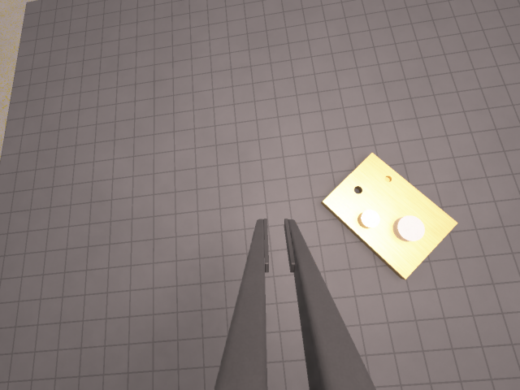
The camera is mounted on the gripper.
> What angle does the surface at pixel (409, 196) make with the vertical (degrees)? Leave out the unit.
90
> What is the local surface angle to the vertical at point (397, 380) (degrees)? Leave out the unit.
90
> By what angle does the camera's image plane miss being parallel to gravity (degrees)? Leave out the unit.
76
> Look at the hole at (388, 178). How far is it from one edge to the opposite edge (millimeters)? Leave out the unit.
7
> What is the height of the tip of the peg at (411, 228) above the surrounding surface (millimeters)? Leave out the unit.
11
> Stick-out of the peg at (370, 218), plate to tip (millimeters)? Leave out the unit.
13
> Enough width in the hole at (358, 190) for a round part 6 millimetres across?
Yes.
